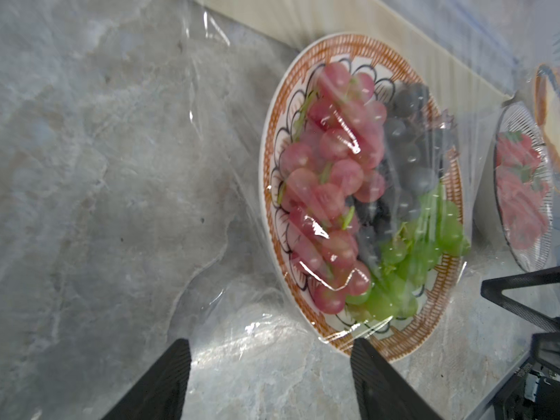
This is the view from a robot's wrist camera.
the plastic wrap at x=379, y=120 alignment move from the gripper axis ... 6.8 cm to the right and 7.0 cm up
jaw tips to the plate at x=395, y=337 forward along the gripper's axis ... 4.6 cm
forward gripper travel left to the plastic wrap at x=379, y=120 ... 9.6 cm
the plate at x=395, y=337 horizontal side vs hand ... right
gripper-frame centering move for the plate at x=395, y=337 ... 8.5 cm to the right and 5.7 cm down
